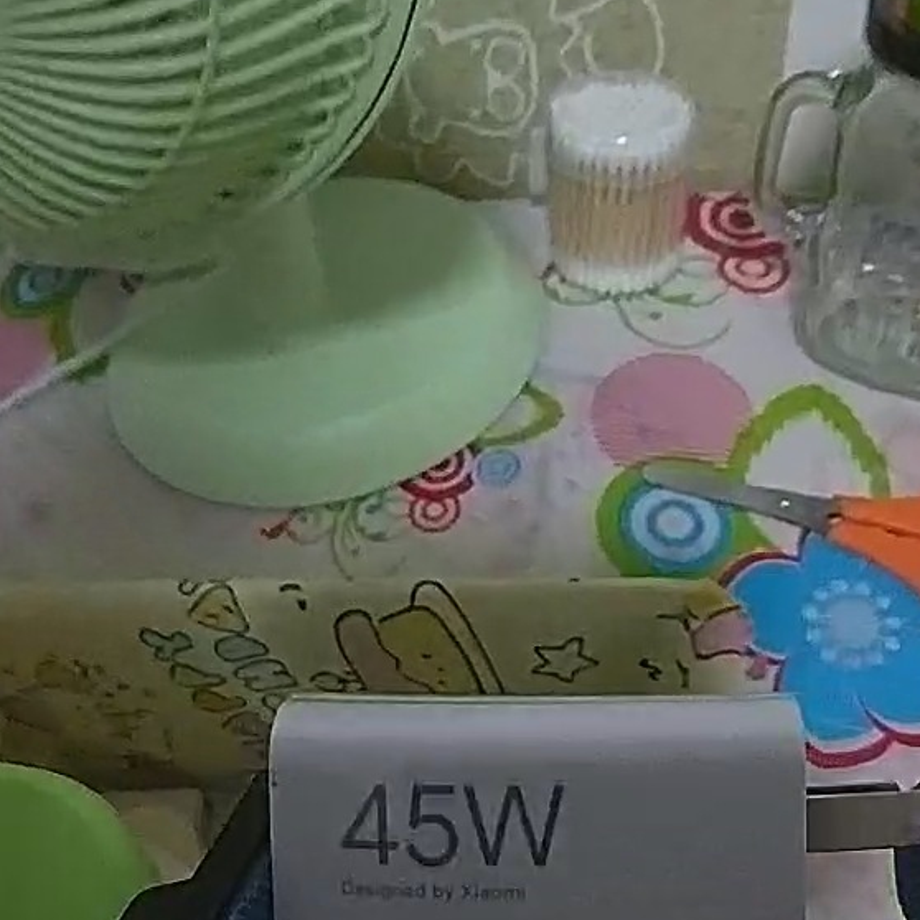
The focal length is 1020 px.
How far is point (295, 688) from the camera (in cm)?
21.6
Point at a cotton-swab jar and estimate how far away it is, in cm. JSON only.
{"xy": [615, 134], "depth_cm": 34.5}
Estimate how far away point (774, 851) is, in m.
0.097
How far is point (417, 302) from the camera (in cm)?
36.1
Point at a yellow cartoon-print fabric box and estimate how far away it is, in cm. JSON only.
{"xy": [111, 685], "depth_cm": 21.3}
